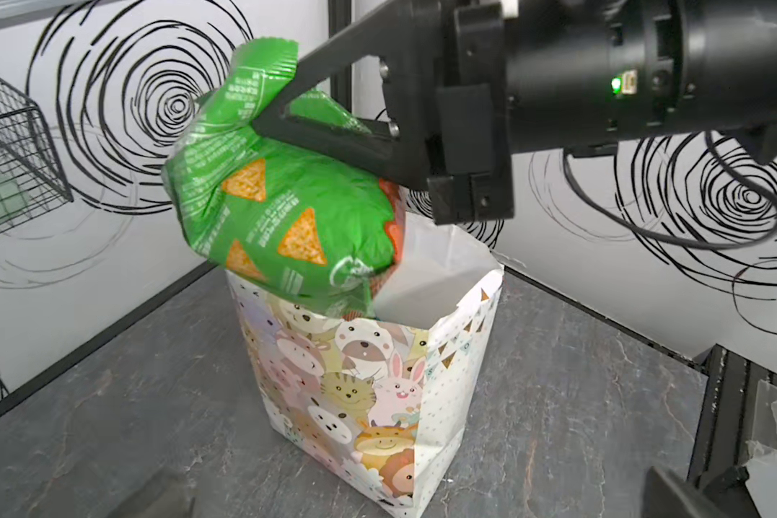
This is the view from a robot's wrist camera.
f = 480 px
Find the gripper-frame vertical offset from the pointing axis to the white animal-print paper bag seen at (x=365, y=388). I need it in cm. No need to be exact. Down by 22 cm
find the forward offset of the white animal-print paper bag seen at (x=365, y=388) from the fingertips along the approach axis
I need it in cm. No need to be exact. 24 cm
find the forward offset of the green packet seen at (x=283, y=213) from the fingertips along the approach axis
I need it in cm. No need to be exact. 9 cm
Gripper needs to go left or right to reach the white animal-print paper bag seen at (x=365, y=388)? Left
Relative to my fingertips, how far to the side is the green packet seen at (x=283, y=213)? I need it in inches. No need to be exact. Left by 2 in
